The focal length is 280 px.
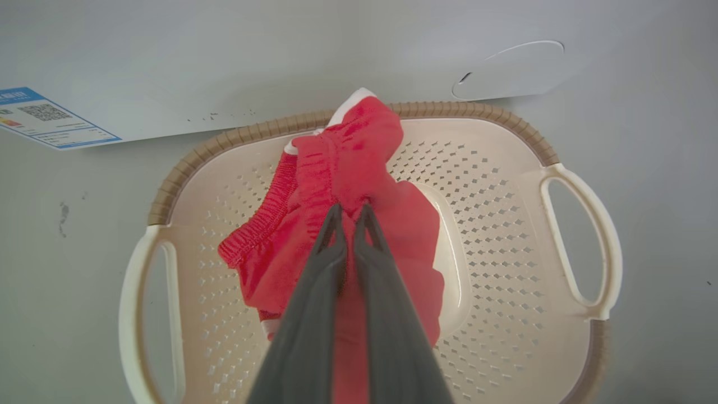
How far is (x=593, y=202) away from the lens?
19.5 cm

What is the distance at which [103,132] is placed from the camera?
28.9 centimetres

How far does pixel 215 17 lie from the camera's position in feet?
0.567

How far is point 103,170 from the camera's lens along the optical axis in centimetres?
33.0

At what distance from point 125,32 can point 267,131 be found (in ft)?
0.349

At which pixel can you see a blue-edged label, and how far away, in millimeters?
(47, 118), 243 millimeters

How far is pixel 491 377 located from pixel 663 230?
38.4cm

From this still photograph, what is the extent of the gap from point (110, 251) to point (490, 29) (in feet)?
1.491

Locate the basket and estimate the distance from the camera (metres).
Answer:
(494, 184), 0.270 metres

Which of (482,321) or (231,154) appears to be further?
(482,321)

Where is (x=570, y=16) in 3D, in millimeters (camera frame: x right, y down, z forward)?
(179, -149, 221)

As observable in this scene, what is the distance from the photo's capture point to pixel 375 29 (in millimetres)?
206

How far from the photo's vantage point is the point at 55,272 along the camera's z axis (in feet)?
0.998

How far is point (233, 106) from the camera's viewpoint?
0.923 feet

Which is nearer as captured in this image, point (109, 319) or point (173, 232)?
point (173, 232)

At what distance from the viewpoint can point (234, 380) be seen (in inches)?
8.55

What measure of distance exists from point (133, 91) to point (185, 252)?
15.0cm

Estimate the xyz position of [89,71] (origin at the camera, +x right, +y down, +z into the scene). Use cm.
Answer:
(-19.9, -9.3, 19.7)

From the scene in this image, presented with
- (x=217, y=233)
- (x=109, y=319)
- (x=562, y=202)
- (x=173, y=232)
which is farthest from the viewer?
(x=562, y=202)

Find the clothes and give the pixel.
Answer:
(359, 168)
